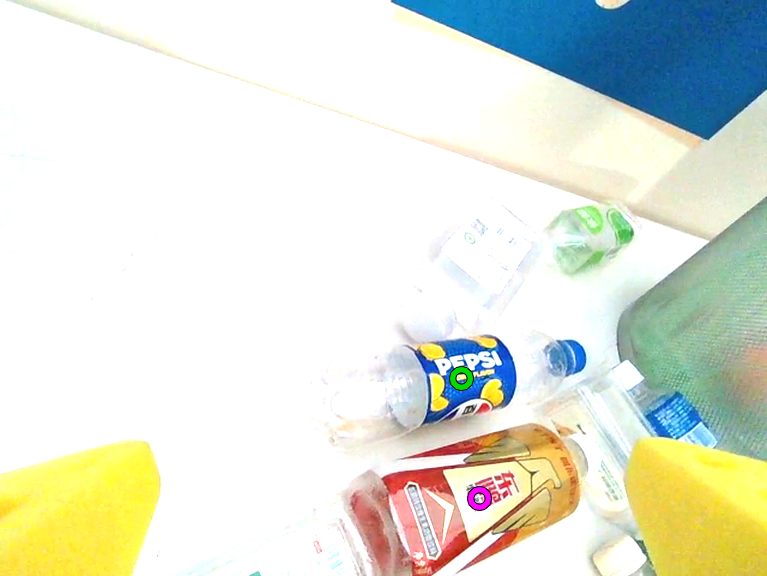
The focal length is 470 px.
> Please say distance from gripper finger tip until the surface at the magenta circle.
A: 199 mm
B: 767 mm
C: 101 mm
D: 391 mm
A: 199 mm
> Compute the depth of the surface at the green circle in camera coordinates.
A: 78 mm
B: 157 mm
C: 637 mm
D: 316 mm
D: 316 mm
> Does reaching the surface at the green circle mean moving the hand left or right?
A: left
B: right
B: right
